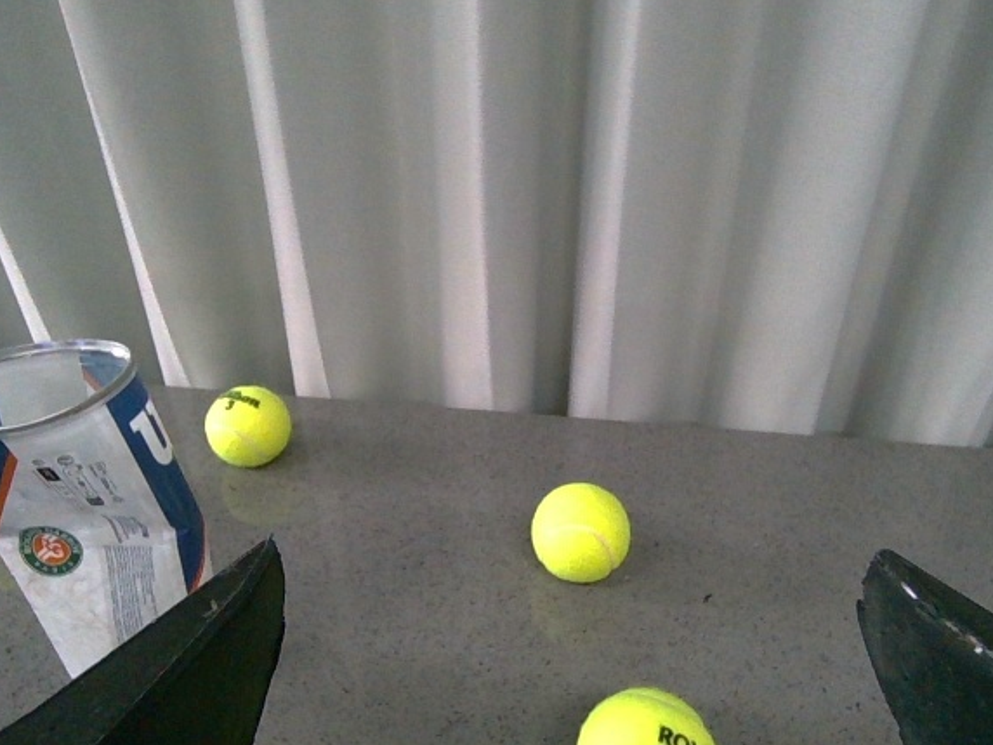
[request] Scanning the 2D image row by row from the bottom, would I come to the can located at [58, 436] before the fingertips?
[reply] no
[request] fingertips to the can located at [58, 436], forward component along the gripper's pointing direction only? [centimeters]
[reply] ~13.9 centimeters
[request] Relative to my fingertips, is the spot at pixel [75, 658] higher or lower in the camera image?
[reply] lower
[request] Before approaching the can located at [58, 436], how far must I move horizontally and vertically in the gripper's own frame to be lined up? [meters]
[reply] 0.174 meters to the left; 0.066 meters down
